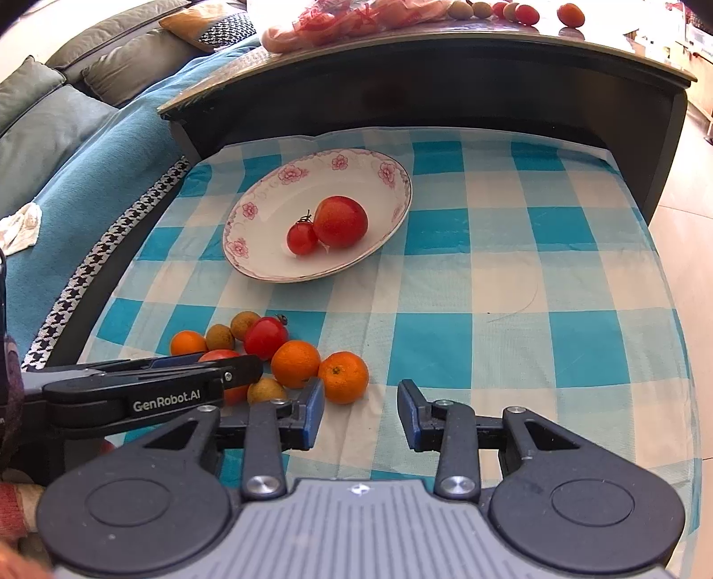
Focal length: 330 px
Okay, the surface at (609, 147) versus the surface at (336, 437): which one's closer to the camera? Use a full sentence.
Of the surface at (336, 437) and the surface at (609, 147), the one nearer the lens is the surface at (336, 437).

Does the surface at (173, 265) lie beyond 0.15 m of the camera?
yes

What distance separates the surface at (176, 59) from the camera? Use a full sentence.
Seen from the camera, the surface at (176, 59) lies at a depth of 0.877 m.

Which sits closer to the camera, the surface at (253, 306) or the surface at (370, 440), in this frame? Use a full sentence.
Out of the surface at (253, 306) and the surface at (370, 440), closest to the camera is the surface at (370, 440).

